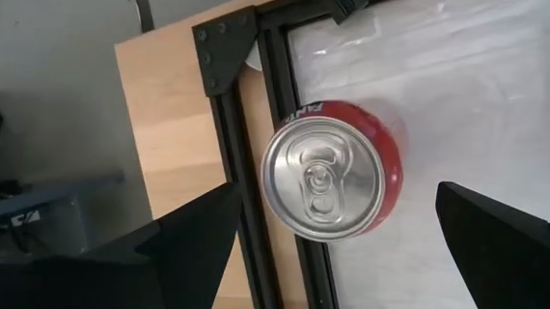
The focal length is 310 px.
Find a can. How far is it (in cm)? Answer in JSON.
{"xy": [331, 175], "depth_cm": 13.8}
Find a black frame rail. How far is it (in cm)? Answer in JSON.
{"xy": [226, 35], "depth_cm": 25.7}
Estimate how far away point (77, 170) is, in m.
1.441
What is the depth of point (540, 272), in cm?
6.2
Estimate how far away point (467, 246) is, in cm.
8.6
